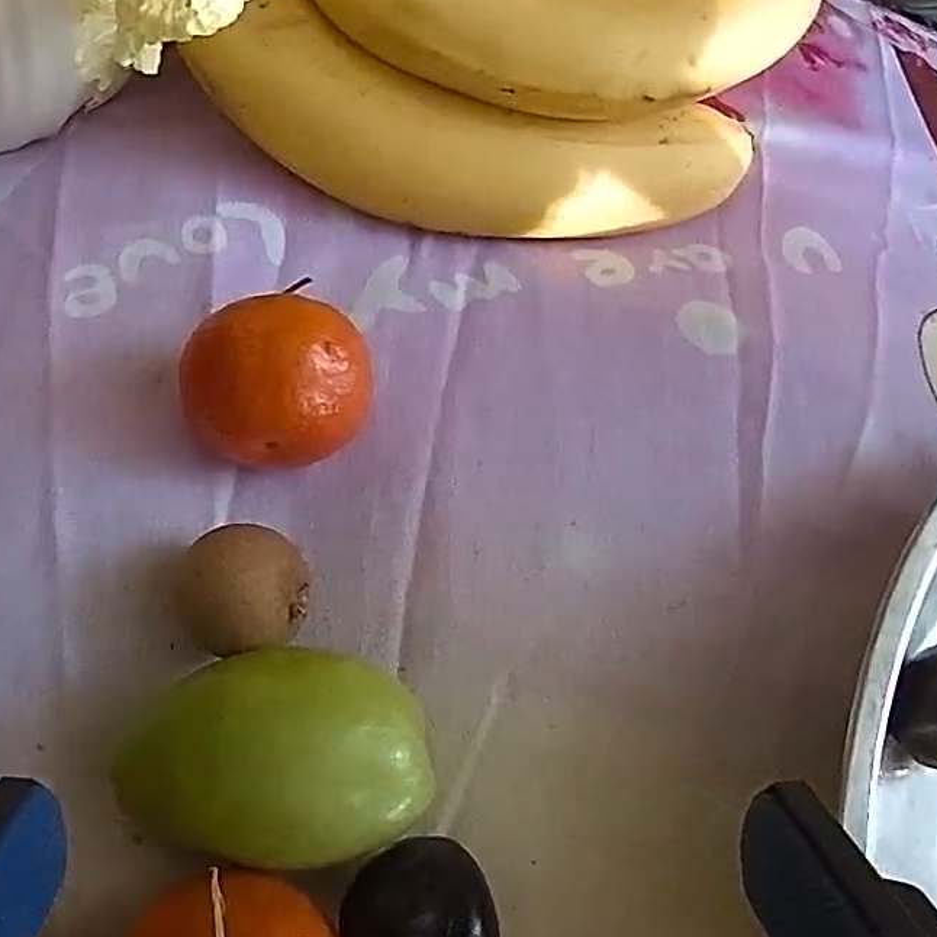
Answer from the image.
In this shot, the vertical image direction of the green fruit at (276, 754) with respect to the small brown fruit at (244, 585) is down.
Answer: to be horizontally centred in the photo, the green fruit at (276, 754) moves right.
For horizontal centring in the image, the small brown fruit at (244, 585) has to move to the right.
